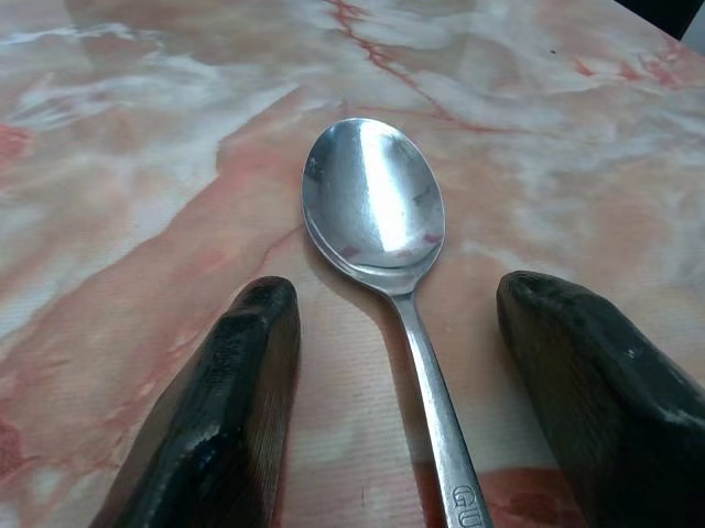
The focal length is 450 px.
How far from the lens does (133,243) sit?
124 millimetres

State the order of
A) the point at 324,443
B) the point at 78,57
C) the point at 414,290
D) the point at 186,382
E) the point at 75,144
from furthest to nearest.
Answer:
the point at 78,57 > the point at 75,144 > the point at 414,290 > the point at 324,443 > the point at 186,382

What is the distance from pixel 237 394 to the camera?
61mm

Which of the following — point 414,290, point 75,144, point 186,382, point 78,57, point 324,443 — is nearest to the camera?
point 186,382

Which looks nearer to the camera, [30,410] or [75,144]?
[30,410]

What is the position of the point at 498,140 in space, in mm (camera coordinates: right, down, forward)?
(56, -44, 167)

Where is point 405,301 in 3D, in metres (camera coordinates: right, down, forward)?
(0.013, 0.011, 0.108)

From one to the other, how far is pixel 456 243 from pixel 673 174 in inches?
3.65

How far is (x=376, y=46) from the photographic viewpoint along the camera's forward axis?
0.729 feet

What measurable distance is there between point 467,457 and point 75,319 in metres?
0.094

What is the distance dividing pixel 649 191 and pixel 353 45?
15.0cm

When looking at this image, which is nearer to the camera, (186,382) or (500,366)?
(186,382)

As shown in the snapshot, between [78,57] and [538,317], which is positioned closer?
[538,317]

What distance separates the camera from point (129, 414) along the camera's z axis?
0.091 m

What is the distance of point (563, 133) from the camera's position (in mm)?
173

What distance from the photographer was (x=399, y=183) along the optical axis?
12.5 centimetres

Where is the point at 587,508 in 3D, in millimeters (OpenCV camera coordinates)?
(40, 42, 74)

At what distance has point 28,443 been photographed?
0.086 metres

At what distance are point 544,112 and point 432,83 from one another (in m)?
0.050

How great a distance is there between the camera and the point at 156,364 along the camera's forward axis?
99mm

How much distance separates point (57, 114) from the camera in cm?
16.8

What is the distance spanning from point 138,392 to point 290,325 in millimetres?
35

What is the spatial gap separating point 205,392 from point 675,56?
0.282m
